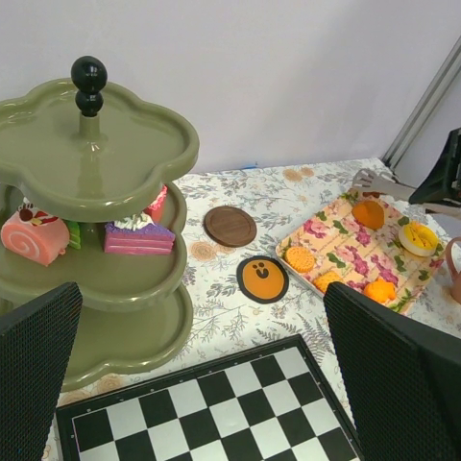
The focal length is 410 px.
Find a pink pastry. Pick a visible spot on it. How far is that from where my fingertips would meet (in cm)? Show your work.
Where the fingertips would meet: pixel (204, 287), depth ≈ 14.9 cm
Pink pastry: pixel (34, 234), depth ≈ 38.4 cm
Forward = object depth − fingertip depth = 38.4 − 14.9 = 23.5 cm
Right of the fingertips ≈ -16.2 cm
Down from the fingertips ≈ -1.9 cm
Distance = √(forward² + right² + down²) = √(23.5² + (-16.2)² + (-1.9)²) = 28.6 cm
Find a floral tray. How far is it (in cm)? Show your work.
Position in the image: (362, 252)
Opposite edges: (310, 218), (418, 295)
Size in the image = √((418 − 310)² + (295 − 218)²) = 133 px
Real size ≈ 21.7 cm
Distance from the camera = focal length × real size ÷ size in the image = 410 × 21.7 ÷ 133 = 66.9 cm
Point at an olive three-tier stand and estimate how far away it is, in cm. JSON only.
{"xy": [80, 148], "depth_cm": 36.9}
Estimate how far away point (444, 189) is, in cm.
57.5
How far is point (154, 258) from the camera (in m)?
0.443
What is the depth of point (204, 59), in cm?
60.8
